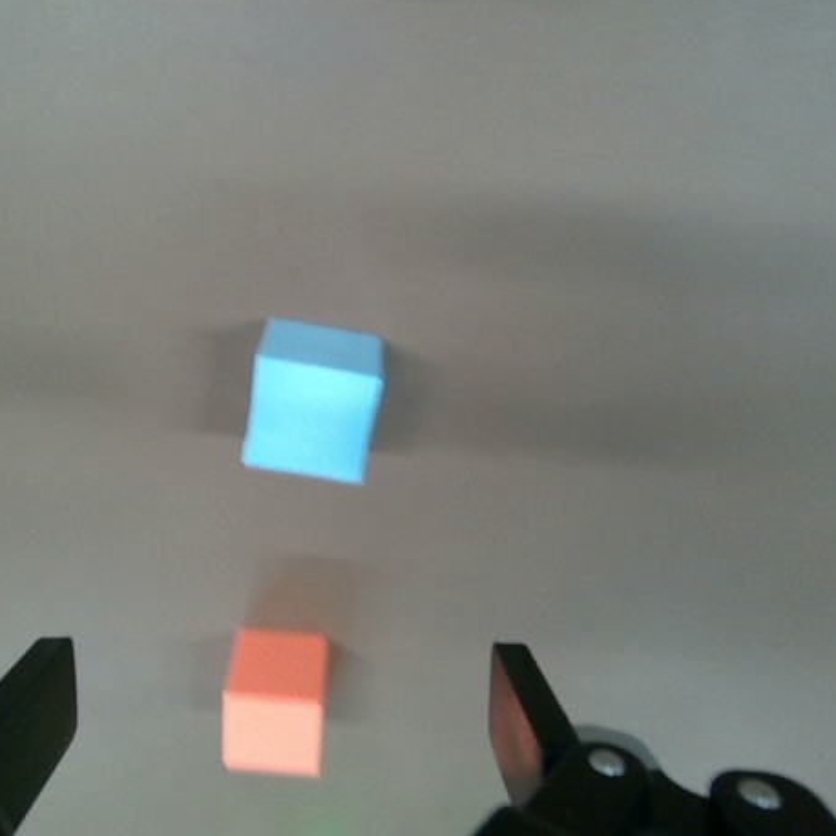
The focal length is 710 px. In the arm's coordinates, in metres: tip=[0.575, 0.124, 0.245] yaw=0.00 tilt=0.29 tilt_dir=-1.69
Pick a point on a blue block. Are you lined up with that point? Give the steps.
Blue block: pixel (313, 402)
Where the gripper would land: (323, 368)
Error right in the picture ≈ -0.005 m
Error up in the picture ≈ -0.016 m
Picture right, in the arm's axes = (cos(yaw), sin(yaw)) = (cos(0.00), sin(0.00)) = (1.000, 0.000)
Picture up, in the arm's axes = (-sin(yaw), cos(yaw)) = (0.000, 1.000)
Move = error right · picture right + error up · picture up = -0.005 · (1.000, 0.000) + (-0.016) · (0.000, 1.000) = (-0.005, -0.016) m
New position = tip + move = (0.575, 0.124) + (-0.005, -0.016) = (0.570, 0.108) m
Length of the move = √((-0.005)² + (-0.016)²) = 0.017 m
Lined up (within 0.02 m)? 0.017 < 0.02, so yes
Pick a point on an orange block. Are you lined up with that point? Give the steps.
Orange block: pixel (274, 700)
Where the gripper would land: (323, 368)
Error right in the picture ≈ -0.033 m
Error up in the picture ≈ -0.217 m
Picture right, in the arm's axes = (cos(yaw), sin(yaw)) = (cos(0.00), sin(0.00)) = (1.000, 0.000)
Picture up, in the arm's axes = (-sin(yaw), cos(yaw)) = (0.000, 1.000)
Move = error right · picture right + error up · picture up = -0.033 · (1.000, 0.000) + (-0.217) · (0.000, 1.000) = (-0.033, -0.217) m
New position = tip + move = (0.575, 0.124) + (-0.033, -0.217) = (0.542, -0.093) m
Length of the move = √((-0.033)² + (-0.217)²) = 0.219 m
Lined up (within 0.02 m)? 0.219 ≥ 0.02, so no
